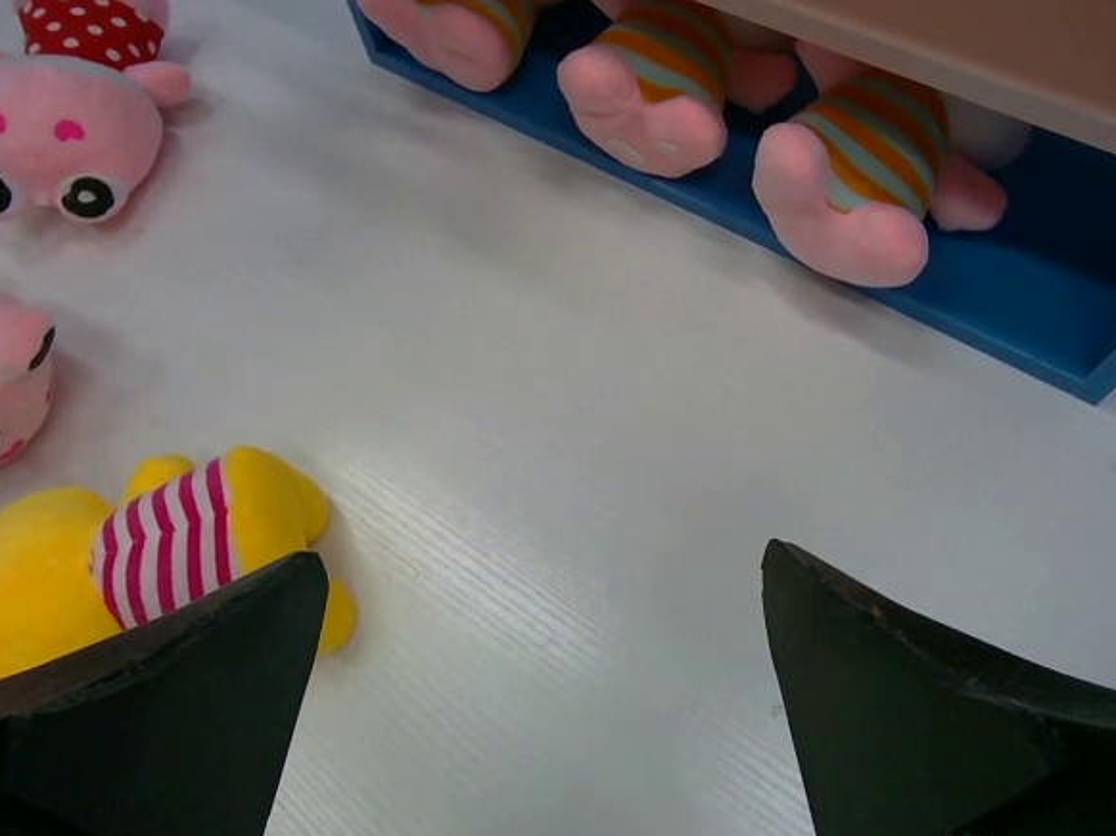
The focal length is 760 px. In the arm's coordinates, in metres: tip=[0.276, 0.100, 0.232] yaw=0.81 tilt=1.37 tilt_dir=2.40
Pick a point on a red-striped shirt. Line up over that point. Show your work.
Red-striped shirt: at (165, 551)
Where the gripper would land: (609, 734)
Offset right in the image ≈ -0.173 m
Offset up in the image ≈ 0.063 m
Image right, in the arm's axes = (cos(yaw), sin(yaw)) = (cos(0.81), sin(0.81)) = (0.689, 0.724)
Image up, in the arm's axes = (-sin(yaw), cos(yaw)) = (-0.724, 0.689)
Move = offset right × image right + offset up × image up = -0.173 × (0.689, 0.724) + 0.063 × (-0.724, 0.689) = (-0.165, -0.082) m
New position = tip + move = (0.276, 0.100) + (-0.165, -0.082) = (0.111, 0.018) m
Distance to move = √((-0.165)² + (-0.082)²) = 0.184 m
Already lined up (within 0.02 m)? 0.184 ≥ 0.02, so no
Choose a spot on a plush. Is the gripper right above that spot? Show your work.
Plush: at (68, 570)
Where the gripper would land: (609, 734)
Offset right in the image ≈ -0.216 m
Offset up in the image ≈ 0.057 m
Image right, in the arm's axes = (cos(yaw), sin(yaw)) = (cos(0.81), sin(0.81)) = (0.689, 0.724)
Image up, in the arm's axes = (-sin(yaw), cos(yaw)) = (-0.724, 0.689)
Move = offset right × image right + offset up × image up = -0.216 × (0.689, 0.724) + 0.057 × (-0.724, 0.689) = (-0.190, -0.117) m
New position = tip + move = (0.276, 0.100) + (-0.190, -0.117) = (0.086, -0.017) m
Distance to move = √((-0.190)² + (-0.117)²) = 0.223 m
Lined up (within 0.02 m)? 0.223 ≥ 0.02, so no
